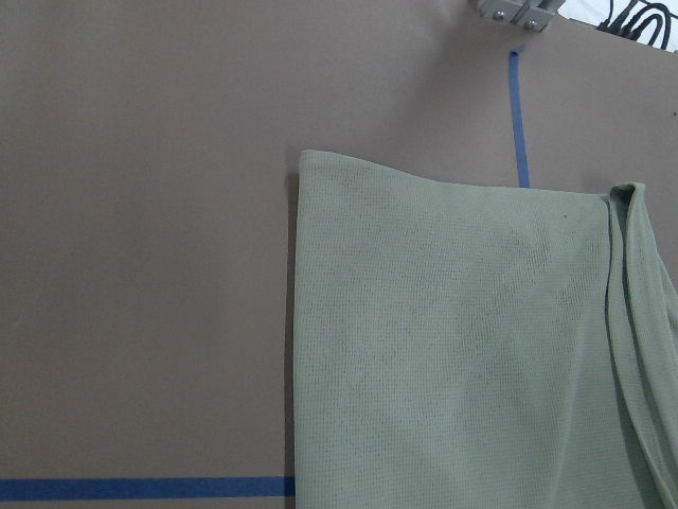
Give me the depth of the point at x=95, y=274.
27.7 centimeters or so.

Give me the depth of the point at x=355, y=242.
32.7 centimeters or so.

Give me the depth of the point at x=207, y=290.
29.3 centimeters or so.

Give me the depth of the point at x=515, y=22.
44.1 centimeters or so.

